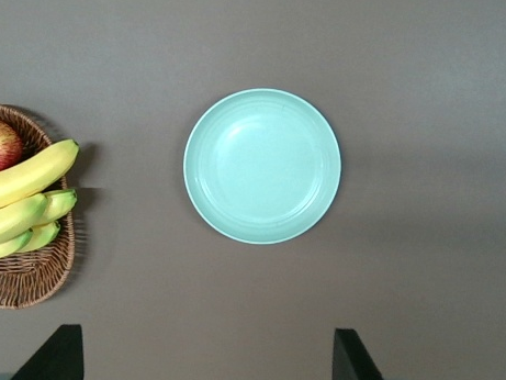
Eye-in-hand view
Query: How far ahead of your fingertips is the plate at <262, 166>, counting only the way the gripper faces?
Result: The axial distance from the jaws to the plate at <262, 166> is 401 mm.
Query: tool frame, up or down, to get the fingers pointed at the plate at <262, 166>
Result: For pointing at the plate at <262, 166>, the required vertical shift in gripper coordinates is up.
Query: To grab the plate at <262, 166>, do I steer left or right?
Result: In the photo, the plate at <262, 166> is found to the right of the gripper.
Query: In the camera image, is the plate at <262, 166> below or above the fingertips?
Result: In the camera image, the plate at <262, 166> is above the fingertips.
